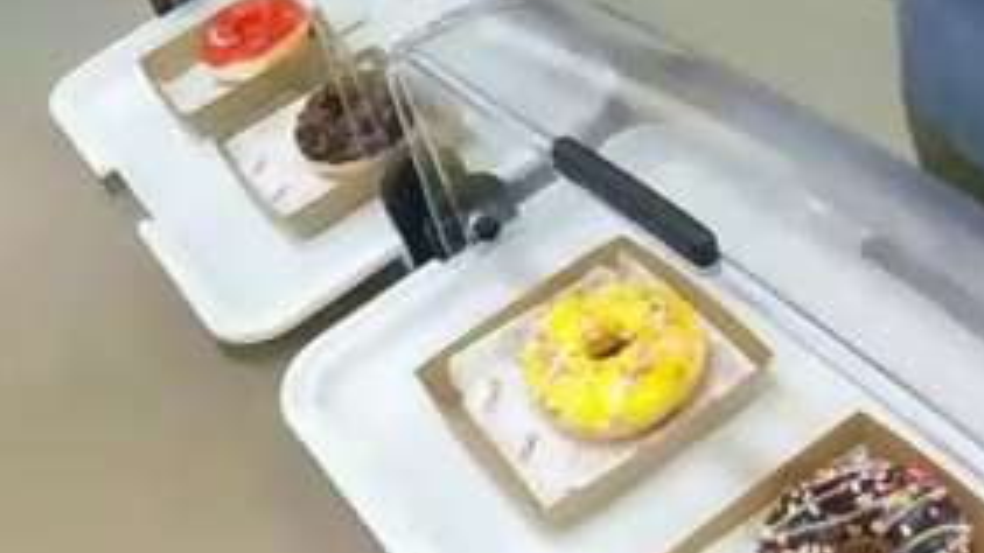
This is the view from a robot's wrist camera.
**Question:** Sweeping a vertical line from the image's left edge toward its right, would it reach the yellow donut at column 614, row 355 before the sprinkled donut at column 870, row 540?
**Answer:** yes

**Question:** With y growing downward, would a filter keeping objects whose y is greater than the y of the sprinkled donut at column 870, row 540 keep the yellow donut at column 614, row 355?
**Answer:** no

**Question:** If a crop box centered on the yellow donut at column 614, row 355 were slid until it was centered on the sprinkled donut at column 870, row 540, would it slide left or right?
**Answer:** right

